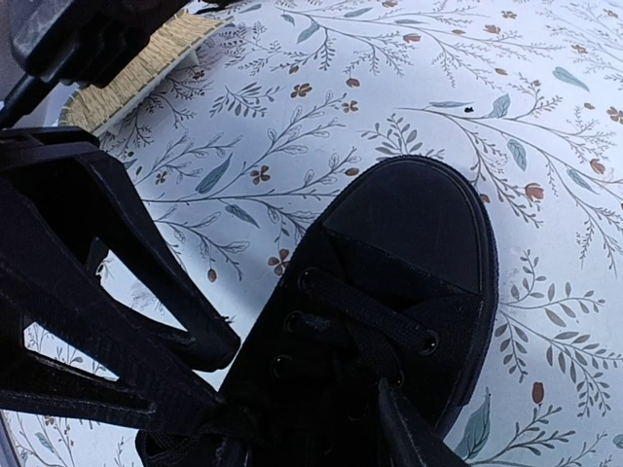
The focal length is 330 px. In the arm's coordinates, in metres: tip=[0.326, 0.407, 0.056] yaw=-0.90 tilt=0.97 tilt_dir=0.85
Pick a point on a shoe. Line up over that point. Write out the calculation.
Shoe: pixel (384, 297)
Spot straight below the gripper: (317, 401)
Offset right in the picture ≈ 0.023 m
Offset up in the picture ≈ 0.033 m
Picture right, in the arm's axes = (cos(yaw), sin(yaw)) = (cos(-0.90), sin(-0.90)) = (0.622, -0.783)
Picture up, in the arm's axes = (-sin(yaw), cos(yaw)) = (0.783, 0.622)
Move = offset right × picture right + offset up × picture up = 0.023 × (0.622, -0.783) + 0.033 × (0.783, 0.622) = (0.040, 0.003) m
Target = tip + move = (0.326, 0.407) + (0.040, 0.003) = (0.366, 0.410) m
Distance to move = √(0.040² + 0.003²) = 0.040 m
Lined up to begin with (within 0.02 m)? 0.040 ≥ 0.02, so no
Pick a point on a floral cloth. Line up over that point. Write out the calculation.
Floral cloth: pixel (310, 91)
Spot straight below the gripper: (317, 401)
Offset right in the picture ≈ -0.012 m
Offset up in the picture ≈ 0.201 m
Picture right, in the arm's axes = (cos(yaw), sin(yaw)) = (cos(-0.90), sin(-0.90)) = (0.622, -0.783)
Picture up, in the arm's axes = (-sin(yaw), cos(yaw)) = (0.783, 0.622)
Move = offset right × picture right + offset up × picture up = -0.012 × (0.622, -0.783) + 0.201 × (0.783, 0.622) = (0.150, 0.134) m
Target = tip + move = (0.326, 0.407) + (0.150, 0.134) = (0.476, 0.541) m
Distance to move = √(0.150² + 0.134²) = 0.201 m
Lined up to begin with (within 0.02 m)? 0.201 ≥ 0.02, so no
